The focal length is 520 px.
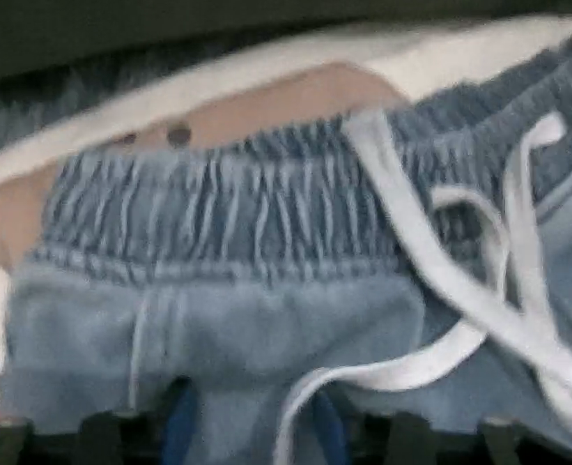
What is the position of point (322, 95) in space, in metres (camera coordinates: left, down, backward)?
(-0.016, -0.059, -0.219)

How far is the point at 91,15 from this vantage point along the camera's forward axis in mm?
186

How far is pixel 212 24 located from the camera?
20.7 centimetres

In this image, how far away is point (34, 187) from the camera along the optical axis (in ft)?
0.659

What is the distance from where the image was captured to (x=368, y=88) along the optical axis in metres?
0.223

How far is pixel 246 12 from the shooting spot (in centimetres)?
20.7

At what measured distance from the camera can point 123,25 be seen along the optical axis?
7.66 inches

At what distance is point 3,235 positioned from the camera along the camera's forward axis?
0.192 metres

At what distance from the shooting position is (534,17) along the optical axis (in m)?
0.256

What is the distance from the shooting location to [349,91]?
0.221 metres
